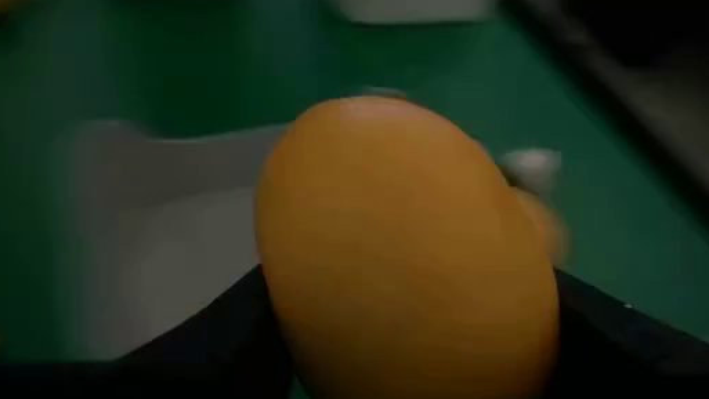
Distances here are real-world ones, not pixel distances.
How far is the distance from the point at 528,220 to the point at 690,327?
1.145 ft

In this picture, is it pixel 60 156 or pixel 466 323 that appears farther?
pixel 60 156

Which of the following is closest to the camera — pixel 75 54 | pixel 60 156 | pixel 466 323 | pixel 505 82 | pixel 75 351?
pixel 466 323

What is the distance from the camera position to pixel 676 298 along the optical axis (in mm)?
344

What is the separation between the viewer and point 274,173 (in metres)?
0.08

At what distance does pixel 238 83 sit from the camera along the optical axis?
376 mm

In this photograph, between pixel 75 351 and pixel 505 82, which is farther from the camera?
pixel 505 82

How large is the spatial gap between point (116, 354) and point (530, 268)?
237mm

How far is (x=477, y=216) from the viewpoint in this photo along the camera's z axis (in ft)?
0.24

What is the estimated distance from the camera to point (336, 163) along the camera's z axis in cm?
7.6

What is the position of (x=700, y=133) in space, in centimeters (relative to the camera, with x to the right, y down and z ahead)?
(151.6, -29.1, 190.3)

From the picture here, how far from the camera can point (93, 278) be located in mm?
263

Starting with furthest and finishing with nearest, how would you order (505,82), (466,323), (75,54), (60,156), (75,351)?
(505,82) → (75,54) → (60,156) → (75,351) → (466,323)

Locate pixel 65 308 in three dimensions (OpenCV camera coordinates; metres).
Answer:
(-0.161, 0.061, 0.253)

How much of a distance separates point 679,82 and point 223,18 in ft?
7.90

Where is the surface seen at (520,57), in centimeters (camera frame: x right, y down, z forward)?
(18.5, -15.9, 49.1)

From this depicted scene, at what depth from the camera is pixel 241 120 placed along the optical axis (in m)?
0.35

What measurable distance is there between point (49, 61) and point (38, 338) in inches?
8.58

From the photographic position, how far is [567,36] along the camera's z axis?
19.91 inches

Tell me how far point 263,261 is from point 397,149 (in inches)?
1.27

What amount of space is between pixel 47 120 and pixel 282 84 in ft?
0.57

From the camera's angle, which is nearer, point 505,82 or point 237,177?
point 237,177

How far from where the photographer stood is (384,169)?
73 millimetres
